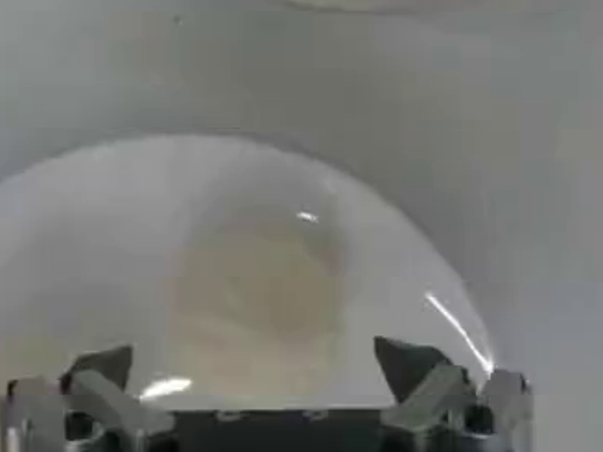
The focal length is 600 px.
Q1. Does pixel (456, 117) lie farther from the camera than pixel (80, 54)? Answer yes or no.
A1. yes

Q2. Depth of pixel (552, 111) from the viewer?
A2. Roughly 13.9 inches.

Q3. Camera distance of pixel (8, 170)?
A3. Looks like 9.7 inches.

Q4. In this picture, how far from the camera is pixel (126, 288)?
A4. It's about 10.0 inches away.

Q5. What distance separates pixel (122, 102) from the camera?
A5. The depth is 10.5 inches.

